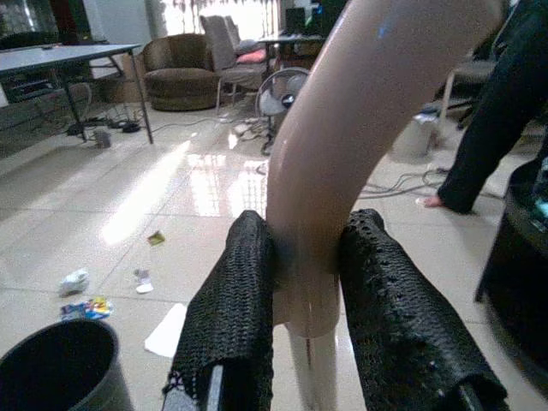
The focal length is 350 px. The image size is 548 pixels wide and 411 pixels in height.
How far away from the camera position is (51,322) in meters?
1.069

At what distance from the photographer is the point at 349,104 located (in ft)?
0.231

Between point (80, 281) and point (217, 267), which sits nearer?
point (217, 267)

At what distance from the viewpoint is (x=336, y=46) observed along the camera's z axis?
0.236ft

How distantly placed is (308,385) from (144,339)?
3.338ft

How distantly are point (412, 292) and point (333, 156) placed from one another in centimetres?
3.1

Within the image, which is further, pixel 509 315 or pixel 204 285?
pixel 509 315

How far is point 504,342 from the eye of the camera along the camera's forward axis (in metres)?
0.980

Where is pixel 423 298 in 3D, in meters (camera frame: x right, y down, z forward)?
(0.026, 0.017, 0.060)

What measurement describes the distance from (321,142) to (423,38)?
0.027 meters

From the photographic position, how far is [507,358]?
951mm

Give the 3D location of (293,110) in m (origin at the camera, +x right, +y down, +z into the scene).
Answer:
(0.004, -0.021, 0.080)

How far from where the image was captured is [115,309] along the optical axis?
3.635ft

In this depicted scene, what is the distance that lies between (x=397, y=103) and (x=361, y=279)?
0.123 feet

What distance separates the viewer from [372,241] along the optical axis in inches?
3.16

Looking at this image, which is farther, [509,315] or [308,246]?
[509,315]

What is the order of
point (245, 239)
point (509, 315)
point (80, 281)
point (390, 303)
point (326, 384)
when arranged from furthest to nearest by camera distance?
point (80, 281)
point (509, 315)
point (326, 384)
point (245, 239)
point (390, 303)

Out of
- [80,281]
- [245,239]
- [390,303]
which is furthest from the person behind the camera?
[80,281]

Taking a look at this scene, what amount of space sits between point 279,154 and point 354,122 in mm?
19

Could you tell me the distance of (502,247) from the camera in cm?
97.5

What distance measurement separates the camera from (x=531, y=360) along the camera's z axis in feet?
3.002

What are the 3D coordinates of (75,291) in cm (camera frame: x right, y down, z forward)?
(-67.2, 30.4, 117.4)

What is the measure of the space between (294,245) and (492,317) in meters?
1.165
